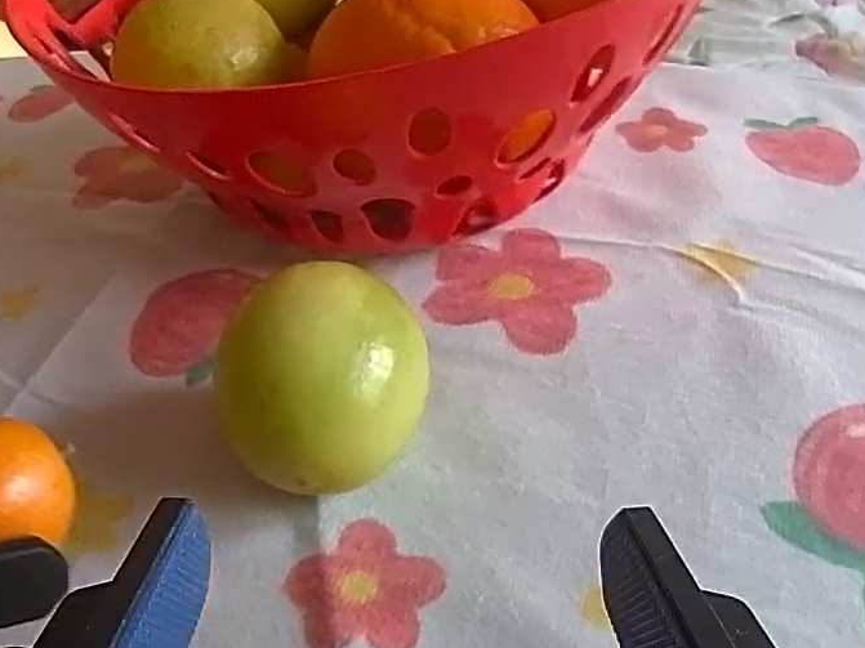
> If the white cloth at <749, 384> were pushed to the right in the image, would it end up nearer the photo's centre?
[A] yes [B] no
B
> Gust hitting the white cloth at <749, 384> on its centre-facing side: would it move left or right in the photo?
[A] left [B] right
B
